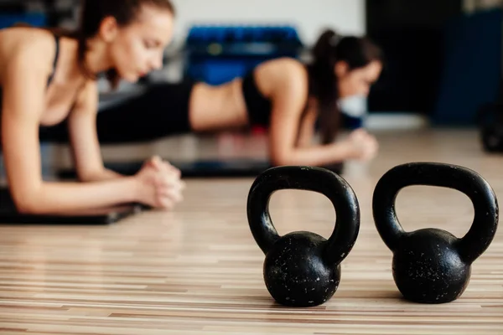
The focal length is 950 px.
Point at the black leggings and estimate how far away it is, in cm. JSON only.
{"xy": [139, 117], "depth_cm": 353.1}
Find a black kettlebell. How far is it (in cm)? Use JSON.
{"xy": [303, 250], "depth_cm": 172.6}
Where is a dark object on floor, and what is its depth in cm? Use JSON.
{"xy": [199, 168], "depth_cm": 355.9}
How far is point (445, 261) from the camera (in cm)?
172.2
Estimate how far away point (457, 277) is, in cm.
173.5
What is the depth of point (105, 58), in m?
2.580
